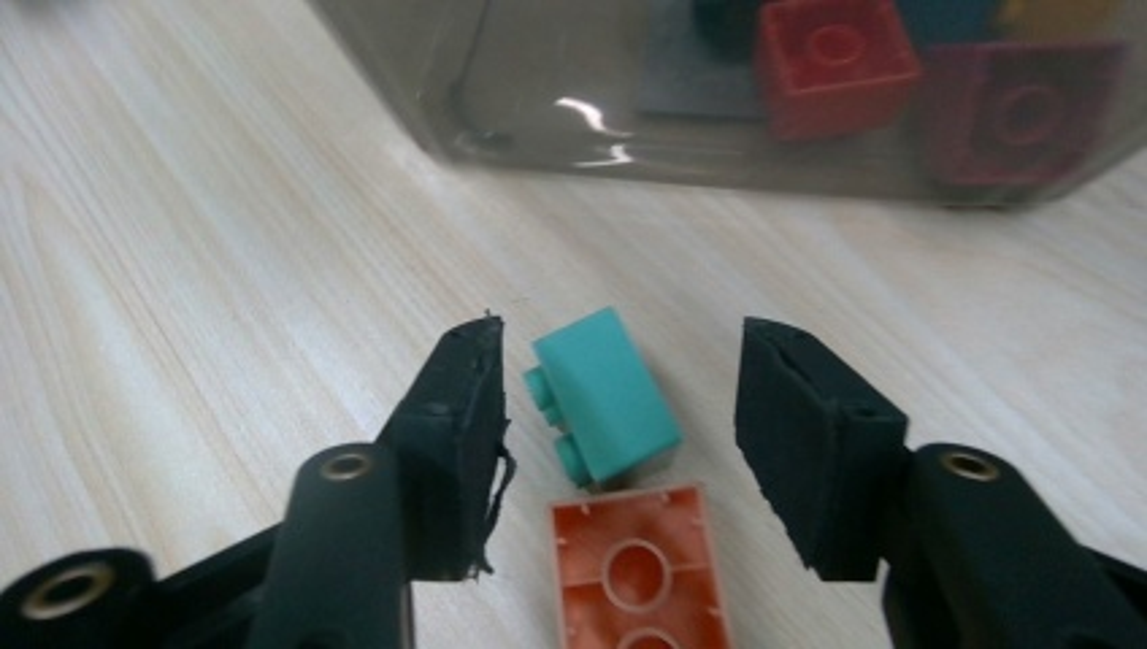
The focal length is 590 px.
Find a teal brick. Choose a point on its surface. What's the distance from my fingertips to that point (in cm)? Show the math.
Where the fingertips would meet: pixel (619, 358), depth ≈ 11.2 cm
Teal brick: pixel (604, 396), depth ≈ 11.7 cm
Ahead = object depth − fingertip depth = 11.7 − 11.2 = 0.5 cm
Right of the fingertips ≈ -0.2 cm
Down from the fingertips ≈ 0.8 cm
Straight-line distance = √(ahead² + right² + down²) = √(0.5² + (-0.2)² + 0.8²) = 1.0 cm
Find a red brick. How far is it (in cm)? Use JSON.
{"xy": [829, 60], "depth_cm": 15.0}
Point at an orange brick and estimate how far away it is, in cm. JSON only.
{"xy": [634, 577], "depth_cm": 11.5}
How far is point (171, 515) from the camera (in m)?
0.149
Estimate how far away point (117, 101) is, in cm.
20.5
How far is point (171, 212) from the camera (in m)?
0.185
